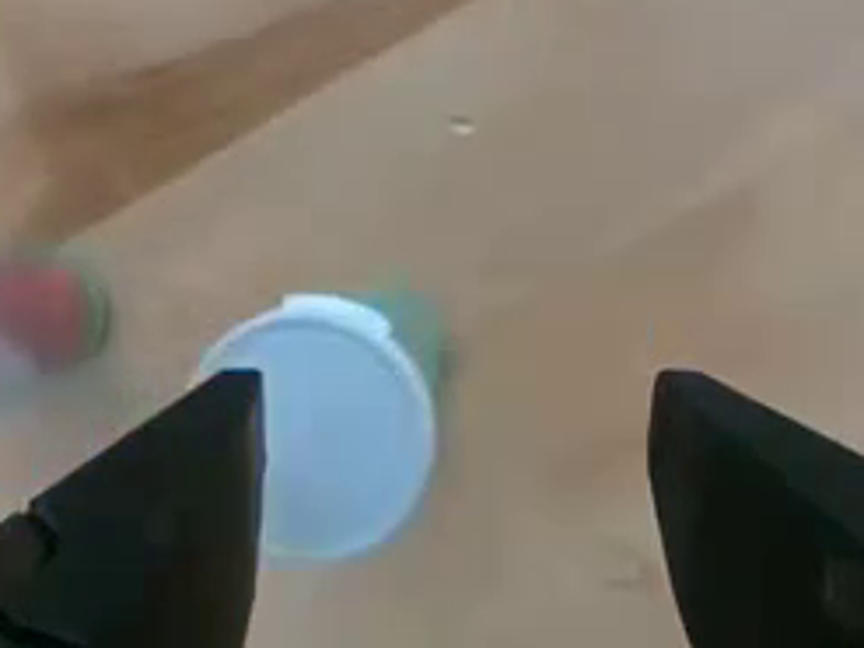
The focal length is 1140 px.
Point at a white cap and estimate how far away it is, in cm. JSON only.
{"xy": [348, 411], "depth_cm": 10.9}
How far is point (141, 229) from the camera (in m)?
0.172
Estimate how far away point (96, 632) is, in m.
0.060
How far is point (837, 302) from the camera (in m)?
0.161
